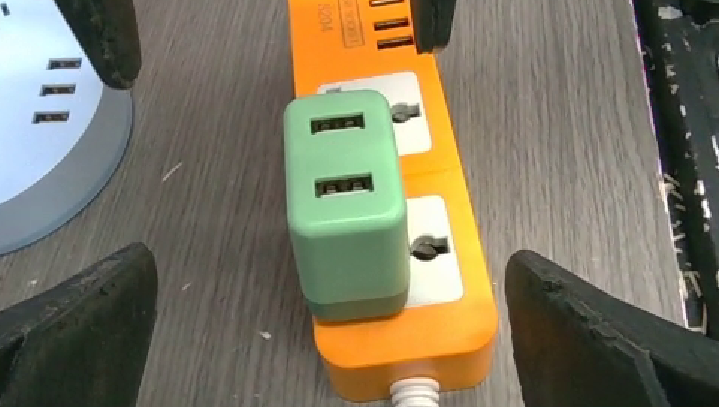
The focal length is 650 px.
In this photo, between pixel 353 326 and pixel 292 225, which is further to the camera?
pixel 353 326

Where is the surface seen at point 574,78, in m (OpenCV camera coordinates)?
(0.082, -0.048, 0.248)

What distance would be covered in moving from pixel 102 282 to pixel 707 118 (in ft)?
0.697

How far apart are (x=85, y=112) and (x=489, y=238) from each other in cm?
14.5

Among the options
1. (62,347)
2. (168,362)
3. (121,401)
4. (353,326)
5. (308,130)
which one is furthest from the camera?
(168,362)

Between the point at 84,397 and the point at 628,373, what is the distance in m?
0.083

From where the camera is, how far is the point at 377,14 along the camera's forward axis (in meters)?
0.232

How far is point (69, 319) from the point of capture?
9.9 cm

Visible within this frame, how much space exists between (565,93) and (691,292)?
0.280 feet

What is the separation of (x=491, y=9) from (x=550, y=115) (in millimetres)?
60

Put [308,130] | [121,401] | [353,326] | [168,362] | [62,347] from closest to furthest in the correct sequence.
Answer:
[62,347] < [121,401] < [308,130] < [353,326] < [168,362]

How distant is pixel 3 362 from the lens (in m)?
0.080

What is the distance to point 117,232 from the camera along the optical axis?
9.03 inches

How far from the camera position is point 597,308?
10.3 cm

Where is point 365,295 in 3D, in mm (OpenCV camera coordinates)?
(1, 22, 155)

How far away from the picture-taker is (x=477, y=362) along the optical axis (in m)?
0.173

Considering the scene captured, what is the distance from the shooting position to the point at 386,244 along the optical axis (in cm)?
13.9

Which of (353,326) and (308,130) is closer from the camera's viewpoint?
(308,130)

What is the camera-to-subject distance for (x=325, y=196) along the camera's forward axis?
137mm

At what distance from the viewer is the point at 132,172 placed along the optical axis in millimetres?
243

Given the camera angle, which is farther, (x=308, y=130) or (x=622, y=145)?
(x=622, y=145)

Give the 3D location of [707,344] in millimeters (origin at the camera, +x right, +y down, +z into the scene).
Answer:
(48, 19, 90)

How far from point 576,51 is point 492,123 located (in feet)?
0.163
